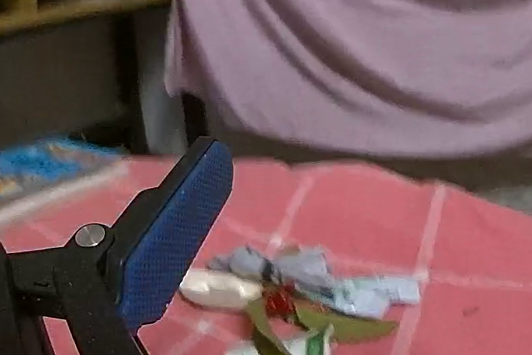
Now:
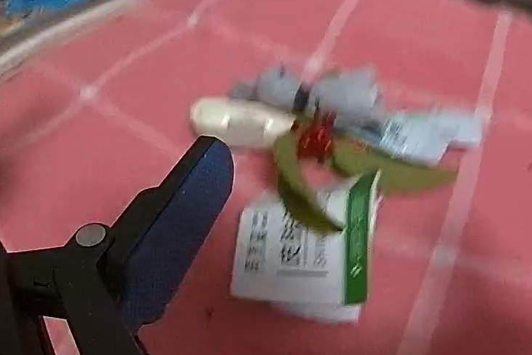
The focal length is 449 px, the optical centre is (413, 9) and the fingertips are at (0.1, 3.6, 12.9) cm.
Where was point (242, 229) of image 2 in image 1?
out of view
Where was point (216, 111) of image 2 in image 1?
[197, 278]
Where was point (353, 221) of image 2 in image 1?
out of view
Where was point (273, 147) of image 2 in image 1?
[247, 308]
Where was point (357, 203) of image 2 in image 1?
[314, 347]
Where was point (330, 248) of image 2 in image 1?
out of view
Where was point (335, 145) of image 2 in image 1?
[296, 306]
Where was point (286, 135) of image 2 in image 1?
[257, 299]
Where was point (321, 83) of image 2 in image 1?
[281, 258]
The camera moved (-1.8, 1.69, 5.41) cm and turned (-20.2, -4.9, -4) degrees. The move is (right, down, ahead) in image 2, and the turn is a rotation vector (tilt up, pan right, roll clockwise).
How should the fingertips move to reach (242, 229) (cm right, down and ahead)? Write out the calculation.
Same point in image 1: out of view, so can't triangulate
Depth by eye ≈ 13.6 cm
Right of the camera ≈ -6.0 cm
Down from the camera ≈ 7.7 cm
Offset = (right, down, depth) - fingertips = (-6.0, 7.7, 13.6) - (0.1, 3.6, 12.9) = (-6.1, 4.1, 0.7) cm
Is that point where the fingertips would close? no
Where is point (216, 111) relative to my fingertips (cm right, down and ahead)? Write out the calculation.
Same point in image 1: (197, 278)
Lens distortion: too large to triangulate
Depth by eye ≈ 19.6 cm
Right of the camera ≈ -9.4 cm
Down from the camera ≈ 4.8 cm
Offset = (right, down, depth) - fingertips = (-9.4, 4.8, 19.6) - (0.1, 3.6, 12.9) = (-9.5, 1.2, 6.7) cm
Is that point where the fingertips would close? no
